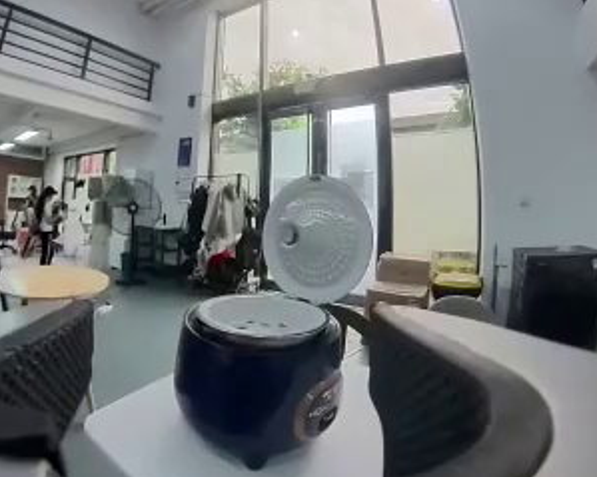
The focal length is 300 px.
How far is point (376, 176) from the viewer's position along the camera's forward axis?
3.976 m

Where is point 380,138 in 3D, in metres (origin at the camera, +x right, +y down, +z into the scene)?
(1.109, -1.259, 3.902)

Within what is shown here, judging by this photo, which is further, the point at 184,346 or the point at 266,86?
the point at 266,86

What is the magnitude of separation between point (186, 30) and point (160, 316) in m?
5.660

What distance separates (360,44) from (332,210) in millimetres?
4273

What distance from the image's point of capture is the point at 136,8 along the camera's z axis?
489.4 cm

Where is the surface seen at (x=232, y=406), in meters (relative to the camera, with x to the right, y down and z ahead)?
(-0.092, 0.268, 0.466)

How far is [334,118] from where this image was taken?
4195mm

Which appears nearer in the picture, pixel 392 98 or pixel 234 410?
pixel 234 410

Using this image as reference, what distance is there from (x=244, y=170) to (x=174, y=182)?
148.3cm

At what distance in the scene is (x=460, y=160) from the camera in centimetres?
349.7

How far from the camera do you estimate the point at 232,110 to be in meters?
5.017

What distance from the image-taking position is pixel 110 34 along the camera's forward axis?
4502mm

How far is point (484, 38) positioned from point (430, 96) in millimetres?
964

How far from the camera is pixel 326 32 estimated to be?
13.547 feet

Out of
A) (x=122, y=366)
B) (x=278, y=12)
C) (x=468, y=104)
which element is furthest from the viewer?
(x=278, y=12)

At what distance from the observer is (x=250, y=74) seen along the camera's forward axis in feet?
15.902

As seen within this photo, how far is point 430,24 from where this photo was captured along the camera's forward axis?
3.449m

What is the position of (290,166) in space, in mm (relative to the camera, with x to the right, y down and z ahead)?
(-101, -1074, 4564)

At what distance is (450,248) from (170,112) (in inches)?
211.30

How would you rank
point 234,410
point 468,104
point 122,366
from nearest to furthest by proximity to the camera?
point 234,410 < point 122,366 < point 468,104

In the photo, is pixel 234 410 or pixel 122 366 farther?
pixel 122 366

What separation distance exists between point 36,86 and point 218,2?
156.18 inches
